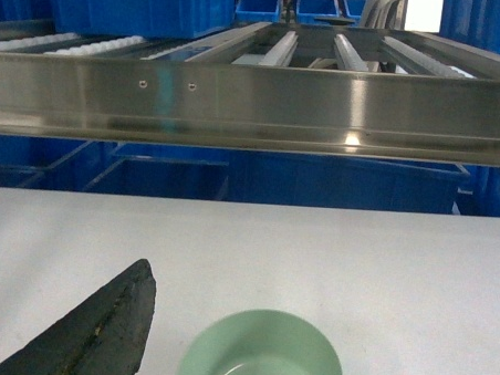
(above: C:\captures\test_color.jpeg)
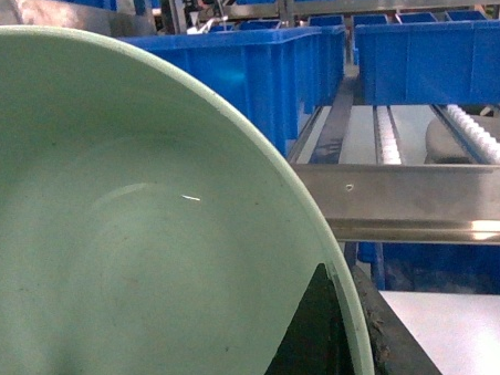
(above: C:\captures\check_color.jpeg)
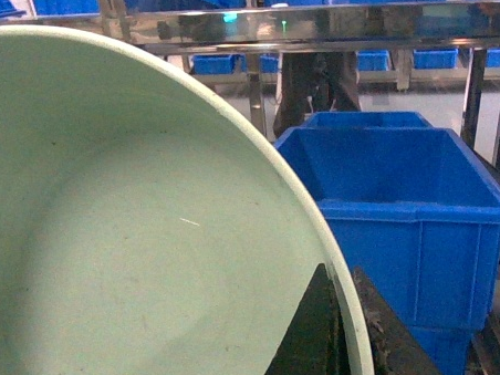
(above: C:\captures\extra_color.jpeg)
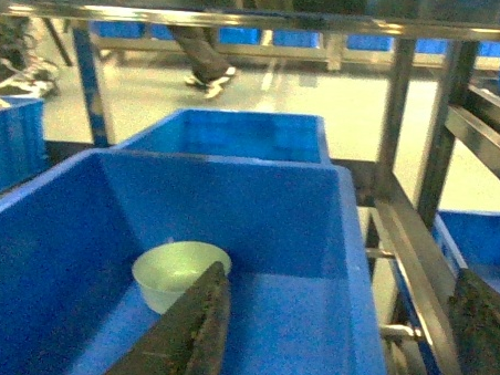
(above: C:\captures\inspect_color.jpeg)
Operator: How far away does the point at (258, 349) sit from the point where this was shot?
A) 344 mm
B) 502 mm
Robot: B
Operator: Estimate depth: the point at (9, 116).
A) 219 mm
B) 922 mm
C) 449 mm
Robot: B
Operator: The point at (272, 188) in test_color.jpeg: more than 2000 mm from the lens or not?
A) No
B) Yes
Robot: A
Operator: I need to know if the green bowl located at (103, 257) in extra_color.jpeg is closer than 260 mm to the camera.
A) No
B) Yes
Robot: B
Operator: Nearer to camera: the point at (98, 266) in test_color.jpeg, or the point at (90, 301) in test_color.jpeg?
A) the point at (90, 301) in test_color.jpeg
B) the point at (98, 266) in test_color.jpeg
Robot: A
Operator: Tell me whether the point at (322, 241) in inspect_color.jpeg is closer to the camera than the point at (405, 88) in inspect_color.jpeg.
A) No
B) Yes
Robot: B
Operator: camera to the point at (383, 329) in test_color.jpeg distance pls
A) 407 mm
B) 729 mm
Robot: A
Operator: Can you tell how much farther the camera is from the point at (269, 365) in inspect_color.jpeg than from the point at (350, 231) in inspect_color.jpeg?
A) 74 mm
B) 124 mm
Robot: A
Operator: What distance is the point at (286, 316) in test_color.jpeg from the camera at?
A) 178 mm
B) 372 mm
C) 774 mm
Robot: B
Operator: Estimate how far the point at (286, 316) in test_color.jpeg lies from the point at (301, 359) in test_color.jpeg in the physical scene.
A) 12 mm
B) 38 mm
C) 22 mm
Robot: B
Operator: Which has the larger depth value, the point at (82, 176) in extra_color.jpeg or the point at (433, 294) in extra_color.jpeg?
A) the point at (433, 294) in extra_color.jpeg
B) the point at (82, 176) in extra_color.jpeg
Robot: A
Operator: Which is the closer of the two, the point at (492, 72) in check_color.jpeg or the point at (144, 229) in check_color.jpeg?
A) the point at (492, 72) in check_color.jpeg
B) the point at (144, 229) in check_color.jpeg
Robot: B
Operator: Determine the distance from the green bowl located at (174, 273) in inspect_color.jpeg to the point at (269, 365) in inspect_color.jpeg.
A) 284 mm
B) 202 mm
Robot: B
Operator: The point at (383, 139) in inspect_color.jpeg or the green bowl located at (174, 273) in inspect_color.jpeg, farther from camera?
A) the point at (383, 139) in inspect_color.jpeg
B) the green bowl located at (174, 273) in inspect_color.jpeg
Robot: A
